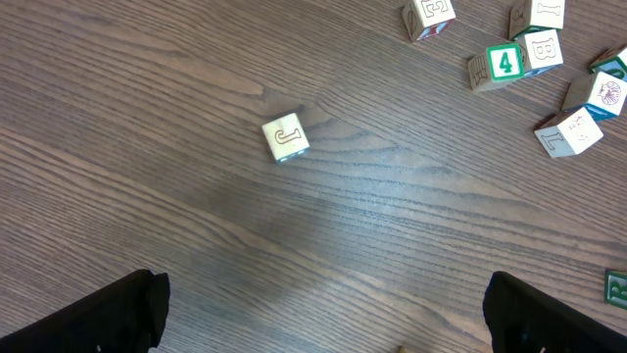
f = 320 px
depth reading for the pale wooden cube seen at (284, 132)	25.6 cm
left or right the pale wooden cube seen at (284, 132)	left
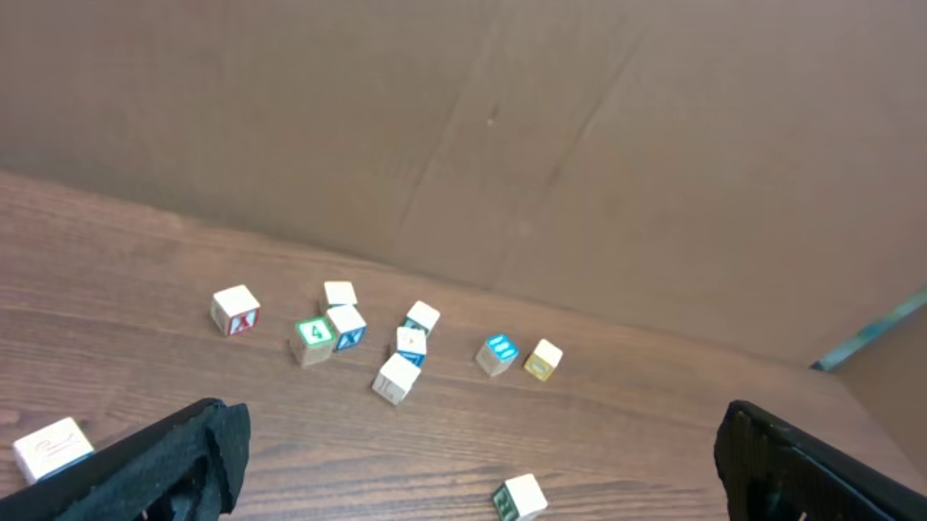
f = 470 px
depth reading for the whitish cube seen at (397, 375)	44.2 cm
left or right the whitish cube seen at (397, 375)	left
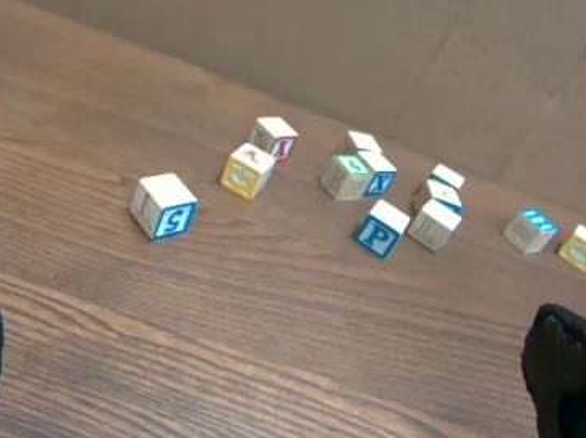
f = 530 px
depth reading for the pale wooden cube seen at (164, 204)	34.2 cm
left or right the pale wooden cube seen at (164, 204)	left
